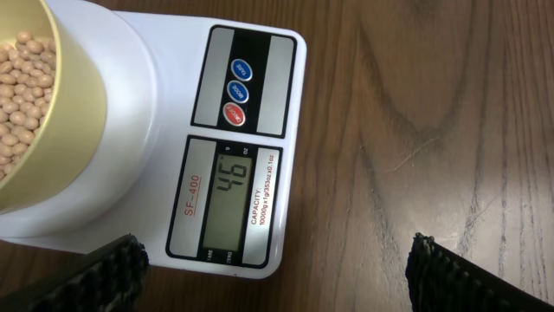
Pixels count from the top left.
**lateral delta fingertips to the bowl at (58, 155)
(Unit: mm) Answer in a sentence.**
I need to move sideways to line up with the bowl at (58, 155), and the move is 91mm to the left.

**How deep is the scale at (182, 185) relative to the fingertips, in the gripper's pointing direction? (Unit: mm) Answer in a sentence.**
Looking down the gripper's axis, the fingertips are behind the scale at (182, 185) by 64mm.

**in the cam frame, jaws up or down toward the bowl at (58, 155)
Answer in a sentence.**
As shown by the wrist cam, the gripper reaches the bowl at (58, 155) in aim by moving up.

